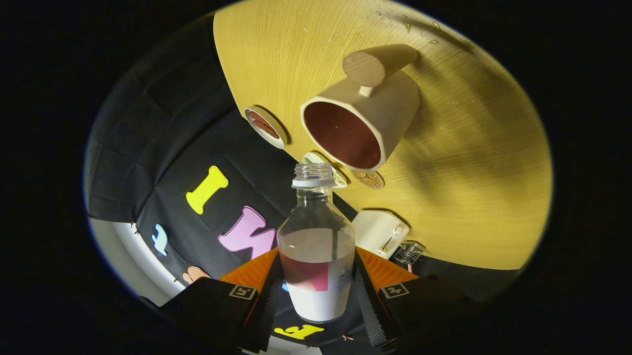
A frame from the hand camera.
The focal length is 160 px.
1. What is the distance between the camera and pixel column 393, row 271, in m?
approximately 0.089 meters
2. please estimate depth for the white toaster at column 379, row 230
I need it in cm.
approximately 39.5 centimeters
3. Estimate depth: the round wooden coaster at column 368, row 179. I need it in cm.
approximately 37.5 centimeters
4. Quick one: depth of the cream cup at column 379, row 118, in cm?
approximately 9.8 centimeters
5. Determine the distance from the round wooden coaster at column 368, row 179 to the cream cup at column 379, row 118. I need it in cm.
approximately 28.9 centimeters
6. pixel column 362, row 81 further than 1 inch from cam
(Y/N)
Y
